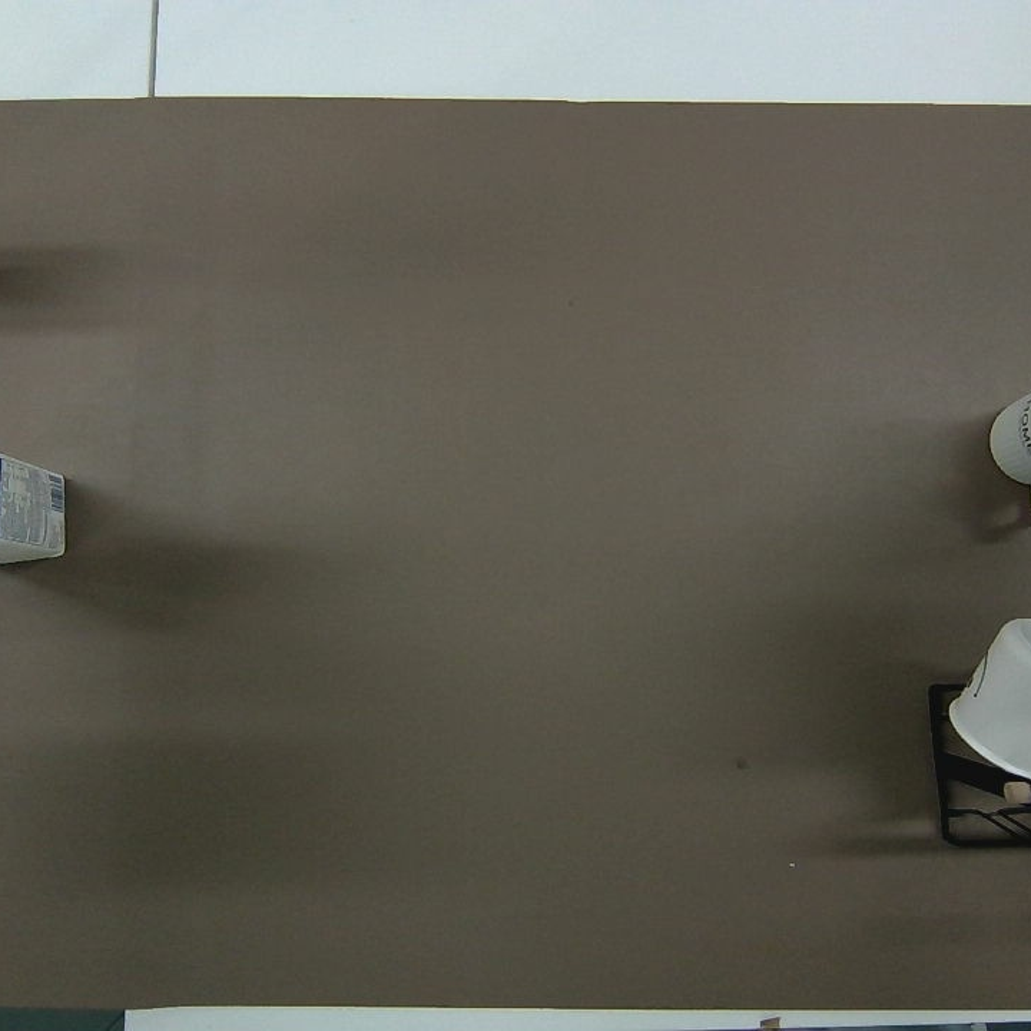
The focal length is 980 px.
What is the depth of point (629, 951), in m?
0.82
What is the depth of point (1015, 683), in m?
0.70
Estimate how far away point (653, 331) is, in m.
0.88
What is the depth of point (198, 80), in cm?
90.3
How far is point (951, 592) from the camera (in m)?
0.85
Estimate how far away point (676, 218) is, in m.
0.89
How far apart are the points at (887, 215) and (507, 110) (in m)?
0.36
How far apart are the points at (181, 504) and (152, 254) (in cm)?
23.1
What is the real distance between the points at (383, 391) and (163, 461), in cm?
19.9
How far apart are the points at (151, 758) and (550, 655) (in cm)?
34.9
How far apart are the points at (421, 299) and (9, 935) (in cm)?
63.8
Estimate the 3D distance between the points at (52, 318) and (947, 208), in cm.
81.0
